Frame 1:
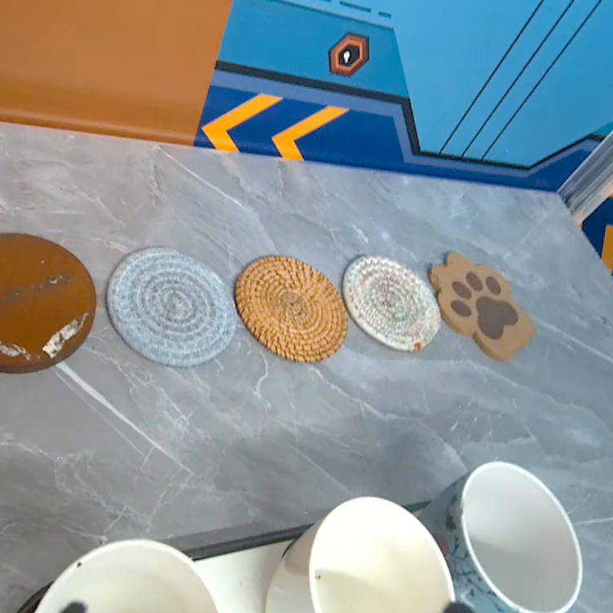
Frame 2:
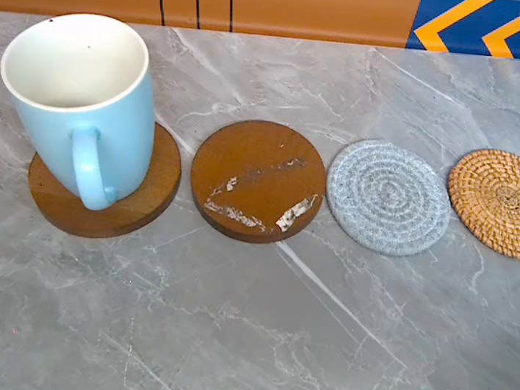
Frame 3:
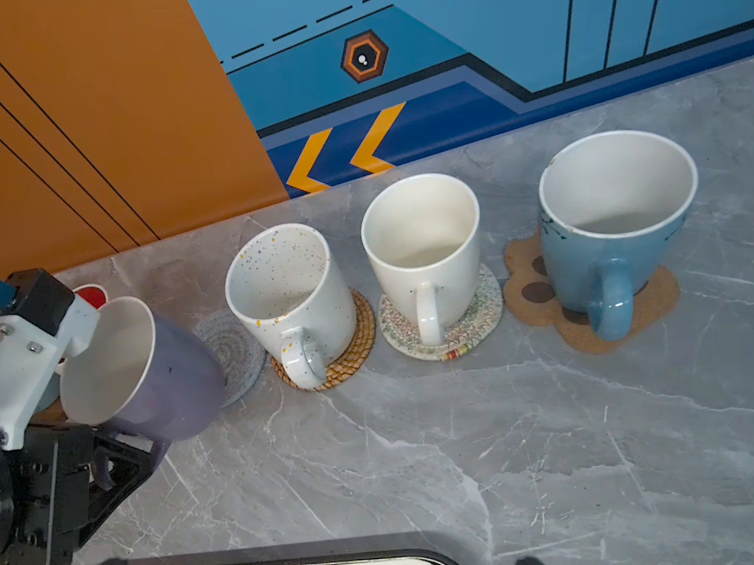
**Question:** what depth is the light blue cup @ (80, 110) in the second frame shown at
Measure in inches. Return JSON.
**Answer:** {"answer_in": 10.8}

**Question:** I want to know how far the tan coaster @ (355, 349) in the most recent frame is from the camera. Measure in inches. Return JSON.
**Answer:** {"answer_in": 15.7}

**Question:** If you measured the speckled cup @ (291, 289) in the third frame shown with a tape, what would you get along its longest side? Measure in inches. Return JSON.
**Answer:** {"answer_in": 4.6}

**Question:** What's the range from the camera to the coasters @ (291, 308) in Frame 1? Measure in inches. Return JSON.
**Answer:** {"answer_in": 19.4}

